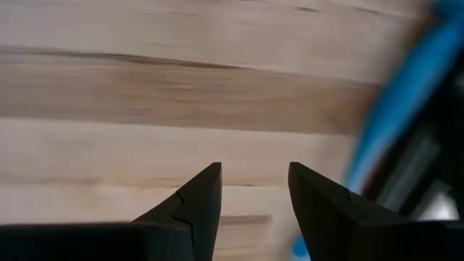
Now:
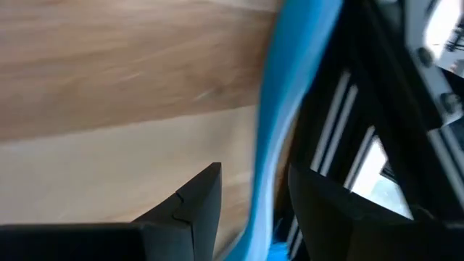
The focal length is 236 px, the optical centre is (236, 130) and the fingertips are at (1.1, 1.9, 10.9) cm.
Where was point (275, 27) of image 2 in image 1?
[382, 94]
